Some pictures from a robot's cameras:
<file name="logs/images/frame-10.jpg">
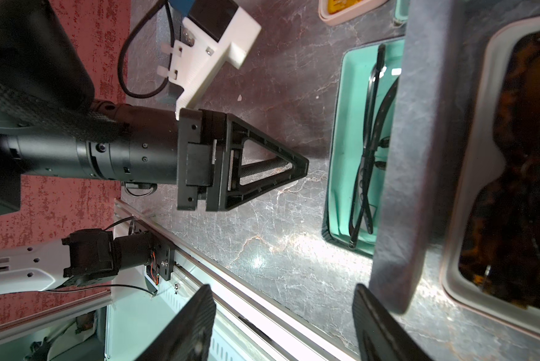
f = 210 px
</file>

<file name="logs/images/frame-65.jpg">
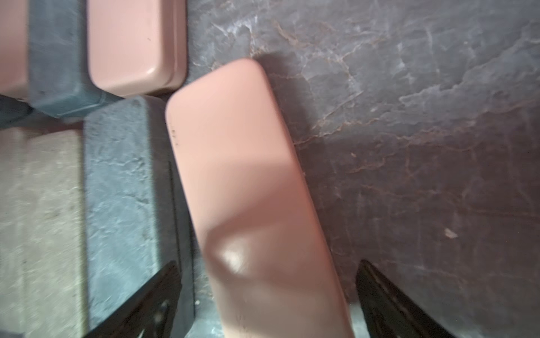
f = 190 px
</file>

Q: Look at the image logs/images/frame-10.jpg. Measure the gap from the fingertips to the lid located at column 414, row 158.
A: roughly 84 mm
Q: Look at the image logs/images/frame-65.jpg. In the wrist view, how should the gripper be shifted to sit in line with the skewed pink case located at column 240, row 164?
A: That's 16 mm to the left and 40 mm up.
